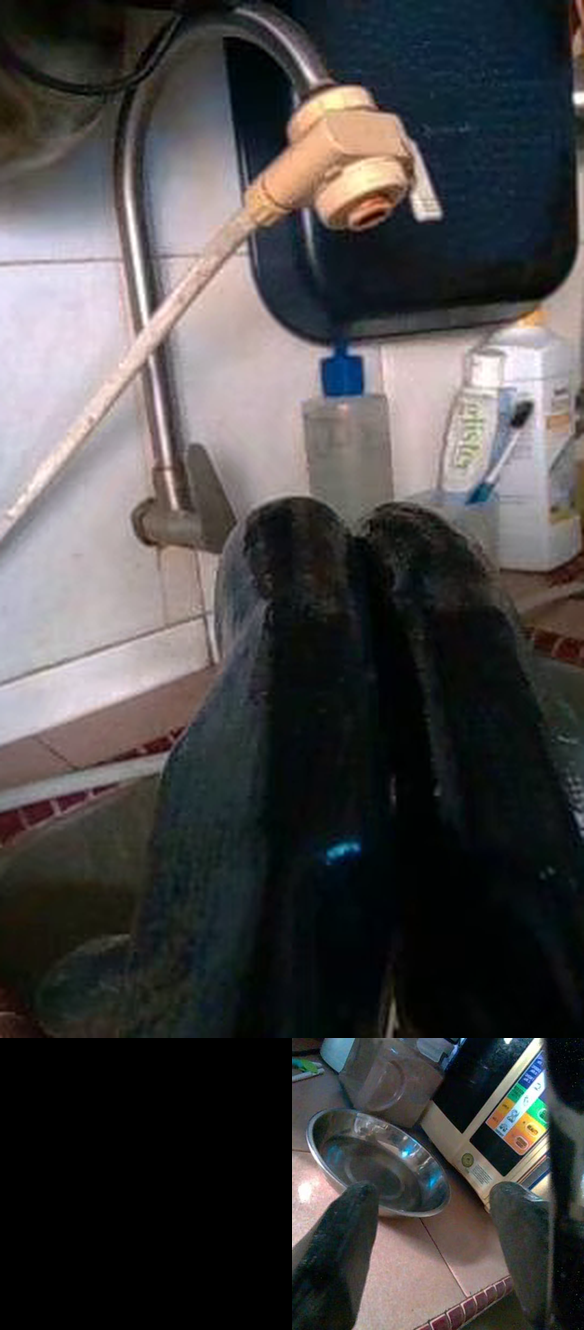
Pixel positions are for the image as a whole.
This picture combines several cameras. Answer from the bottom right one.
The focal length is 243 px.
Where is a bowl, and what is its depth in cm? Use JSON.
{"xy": [378, 1162], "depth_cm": 29.5}
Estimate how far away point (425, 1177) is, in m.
0.306
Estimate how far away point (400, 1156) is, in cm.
32.2
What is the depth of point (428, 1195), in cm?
28.2
